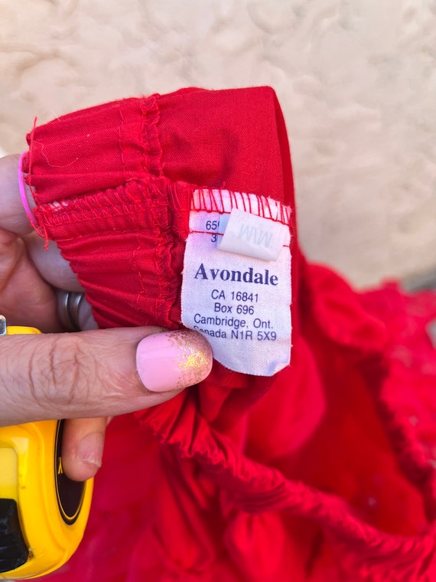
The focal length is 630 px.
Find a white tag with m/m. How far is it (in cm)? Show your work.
Location: (239, 279)
Edges: (227, 191), (252, 374)
Size in the image = √((252 - 227)² + (374 - 191)²) = 185 px
Actual size ≈ 3.6 cm
Distance from the camera = focal length · actual size / size in the image = 630 · 3.6 / 185 = 12.3 cm
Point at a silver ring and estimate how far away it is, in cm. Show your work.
Location: (70, 309)
Edges: (69, 291), (71, 331)
Size in the image = √((71 - 69)² + (331 - 291)²) = 40 px
Actual size ≈ 1.1 cm
Distance from the camera = focal length · actual size / size in the image = 630 · 1.1 / 40 = 17.3 cm
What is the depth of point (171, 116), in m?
0.125
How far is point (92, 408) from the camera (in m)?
0.127
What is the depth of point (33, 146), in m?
0.127
